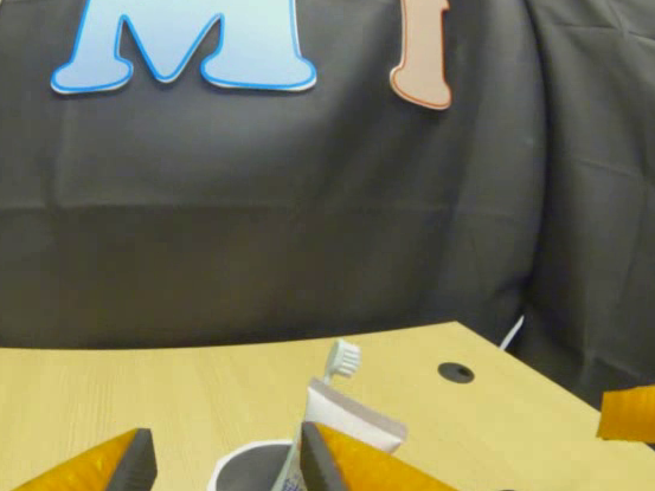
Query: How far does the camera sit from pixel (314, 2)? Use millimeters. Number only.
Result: 527
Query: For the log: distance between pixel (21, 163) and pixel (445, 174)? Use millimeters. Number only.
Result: 756
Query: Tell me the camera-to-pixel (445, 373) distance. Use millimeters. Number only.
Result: 550
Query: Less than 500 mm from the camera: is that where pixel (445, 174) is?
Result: Nope.
